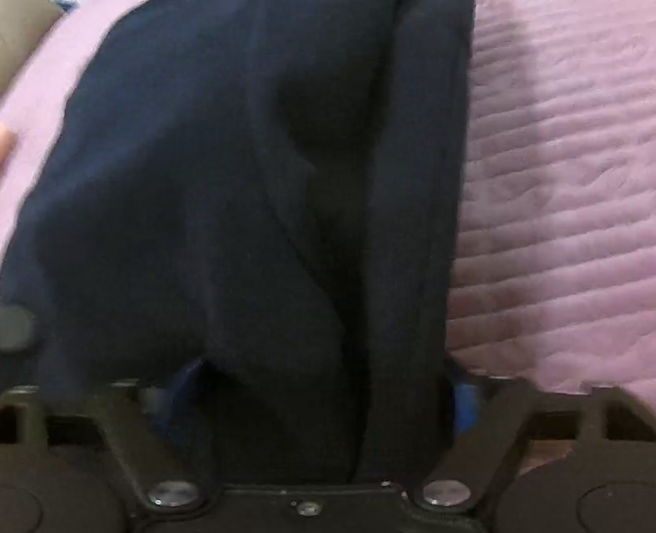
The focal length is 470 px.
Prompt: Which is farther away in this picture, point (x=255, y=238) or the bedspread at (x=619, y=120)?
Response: The bedspread at (x=619, y=120).

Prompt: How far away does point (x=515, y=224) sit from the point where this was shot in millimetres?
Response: 181 millimeters.

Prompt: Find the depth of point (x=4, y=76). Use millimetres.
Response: 1122 millimeters.

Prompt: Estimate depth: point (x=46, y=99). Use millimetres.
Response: 744 millimeters.

